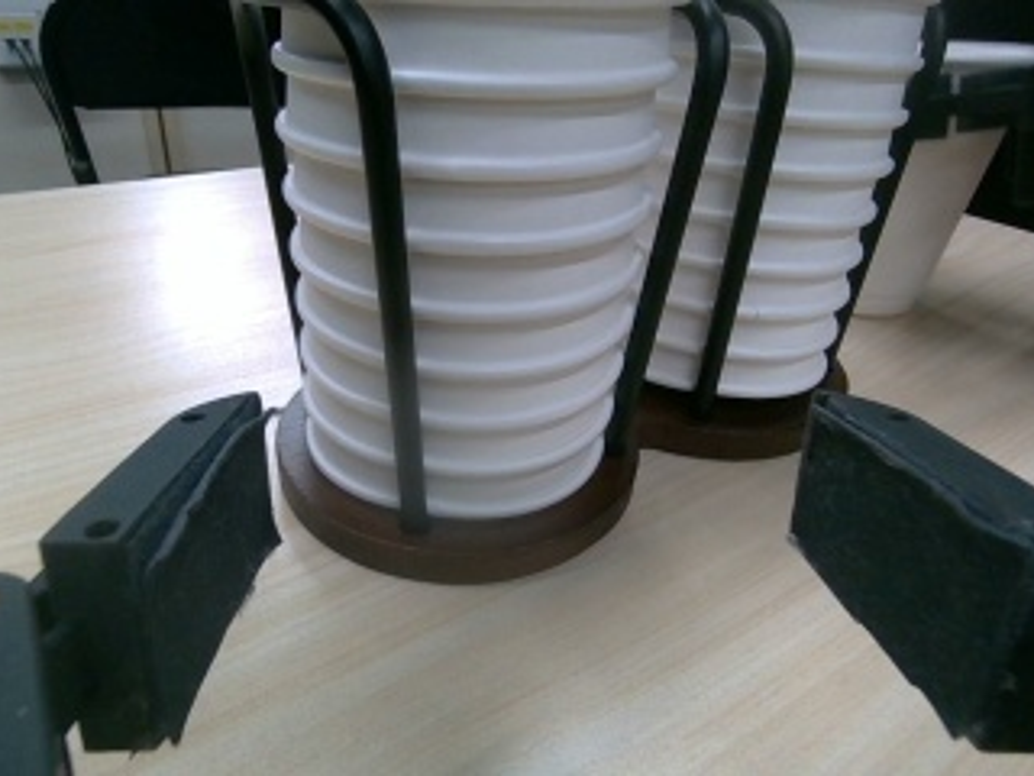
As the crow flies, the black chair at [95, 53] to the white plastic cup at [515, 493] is 93.8 centimeters.
